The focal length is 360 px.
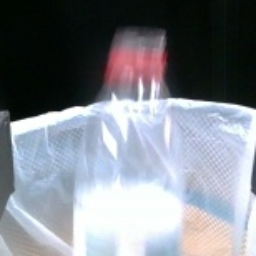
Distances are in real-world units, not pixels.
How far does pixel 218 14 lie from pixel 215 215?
4.176 feet

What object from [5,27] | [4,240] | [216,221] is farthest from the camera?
[5,27]

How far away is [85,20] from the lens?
1207 millimetres

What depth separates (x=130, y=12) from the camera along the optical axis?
1.315m

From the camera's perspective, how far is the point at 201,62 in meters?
1.552

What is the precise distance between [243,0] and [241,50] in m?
0.189

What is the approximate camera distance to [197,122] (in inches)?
10.29

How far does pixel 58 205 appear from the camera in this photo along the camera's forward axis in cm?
28.3

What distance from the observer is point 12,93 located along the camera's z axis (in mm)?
1115

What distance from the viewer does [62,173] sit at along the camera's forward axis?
0.280 meters

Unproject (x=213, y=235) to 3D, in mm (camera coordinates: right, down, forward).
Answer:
(66, 83, 290)

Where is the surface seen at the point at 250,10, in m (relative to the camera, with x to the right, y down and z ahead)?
(0.434, -0.420, 1.304)

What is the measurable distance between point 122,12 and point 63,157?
110.6 centimetres

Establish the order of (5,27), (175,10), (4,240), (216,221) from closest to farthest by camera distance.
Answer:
(4,240)
(216,221)
(5,27)
(175,10)

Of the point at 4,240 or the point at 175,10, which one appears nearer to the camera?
the point at 4,240

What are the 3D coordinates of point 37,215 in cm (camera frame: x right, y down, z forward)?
(-6.8, 6.6, 27.1)

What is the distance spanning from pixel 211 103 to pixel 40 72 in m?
0.977

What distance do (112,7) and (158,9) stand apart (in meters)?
0.222

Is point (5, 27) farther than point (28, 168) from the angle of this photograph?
Yes

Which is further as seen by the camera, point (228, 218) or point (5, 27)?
point (5, 27)

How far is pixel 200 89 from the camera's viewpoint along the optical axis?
5.206 ft

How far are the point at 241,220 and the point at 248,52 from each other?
1.233 meters

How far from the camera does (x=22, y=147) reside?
0.843 ft
